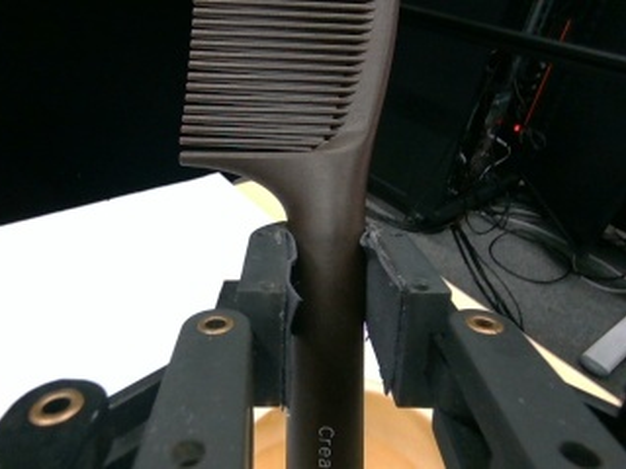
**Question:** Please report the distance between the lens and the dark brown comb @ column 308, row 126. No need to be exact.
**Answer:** 0.10 m

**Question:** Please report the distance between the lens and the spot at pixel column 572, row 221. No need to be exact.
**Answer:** 1.46 m

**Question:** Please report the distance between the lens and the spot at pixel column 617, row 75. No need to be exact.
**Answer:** 0.75 m

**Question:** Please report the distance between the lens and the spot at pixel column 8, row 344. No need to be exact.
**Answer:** 0.25 m

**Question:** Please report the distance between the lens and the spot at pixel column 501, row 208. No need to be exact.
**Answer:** 1.80 m

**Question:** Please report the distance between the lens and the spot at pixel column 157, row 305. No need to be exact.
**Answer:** 0.29 m

